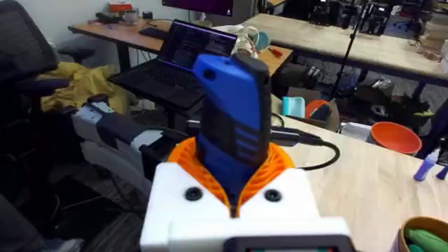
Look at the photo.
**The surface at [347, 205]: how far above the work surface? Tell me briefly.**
Its height is 0.0 centimetres.

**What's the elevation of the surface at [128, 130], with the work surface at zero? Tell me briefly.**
It's 21.8 centimetres up.

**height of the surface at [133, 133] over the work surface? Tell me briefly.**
It's 21.7 centimetres up.

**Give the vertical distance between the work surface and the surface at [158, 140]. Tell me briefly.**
It's 21.6 centimetres up.

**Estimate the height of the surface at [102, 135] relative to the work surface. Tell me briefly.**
Its height is 19.7 centimetres.

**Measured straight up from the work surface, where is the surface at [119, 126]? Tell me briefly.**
Its height is 21.7 centimetres.

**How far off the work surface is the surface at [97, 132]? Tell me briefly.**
Its height is 19.8 centimetres.

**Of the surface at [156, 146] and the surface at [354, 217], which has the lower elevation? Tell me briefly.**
The surface at [354, 217] is lower.

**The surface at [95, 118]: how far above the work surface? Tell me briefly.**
Its height is 21.7 centimetres.

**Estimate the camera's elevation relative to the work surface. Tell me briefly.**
The camera is at 46.2 centimetres.

